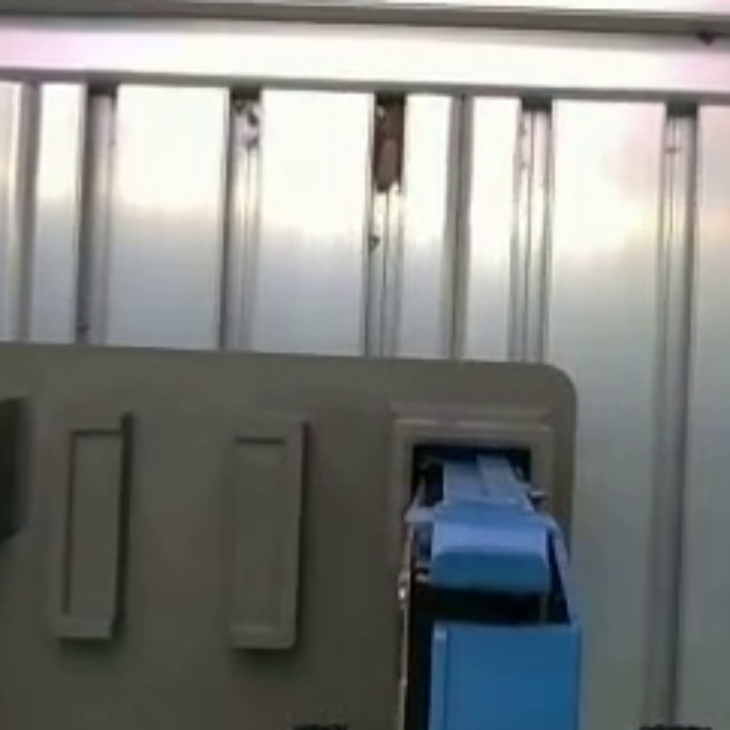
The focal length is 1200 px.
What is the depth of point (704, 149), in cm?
32.8
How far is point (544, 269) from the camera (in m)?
0.33
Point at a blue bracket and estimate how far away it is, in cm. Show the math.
Pixel: (505, 674)
Opposite edges: (431, 640), (582, 630)
Size in pixels = sqrt((582 - 431)^2 + (640 - 630)^2) = 151 px
Real size ≈ 2.1 cm
Distance = focal length * real size / size in pixels = 1200 * 2.1 / 151 = 16.7 cm
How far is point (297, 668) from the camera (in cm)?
31.7
